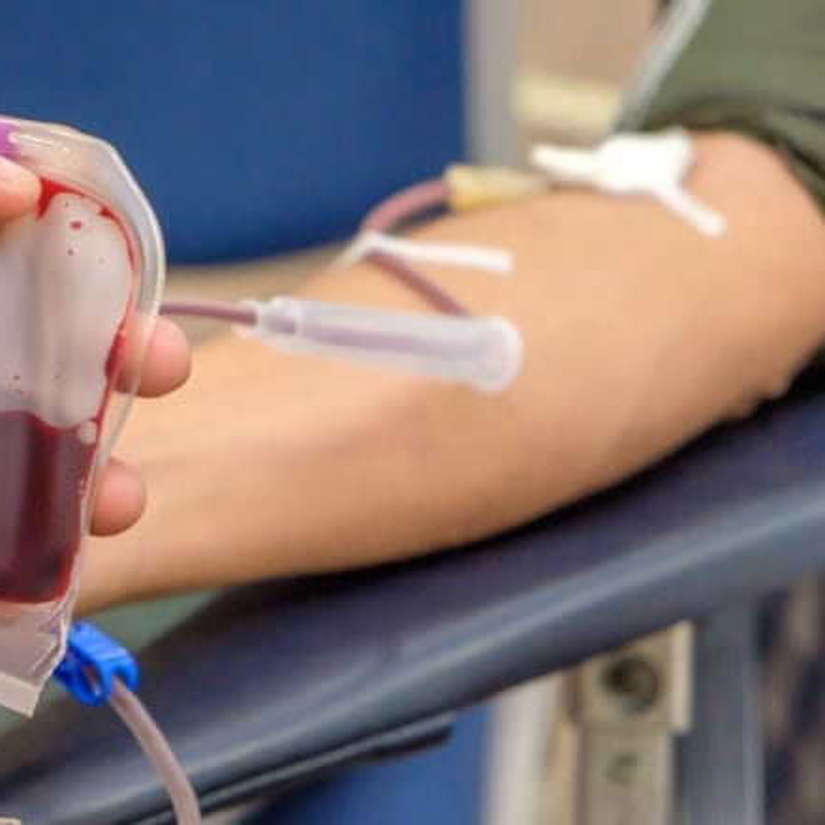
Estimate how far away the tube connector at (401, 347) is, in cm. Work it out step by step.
Endpoints: (239, 331), (523, 358)
Actual span ≈ 6.6 cm
Apparent span = √((523 − 239)² + (358 − 331)²) = 285 px
Focal length ≈ 3300 px
Distance from the camera = focal length × actual span / apparent span = 3300 × 6.6 / 285 = 76.4 cm
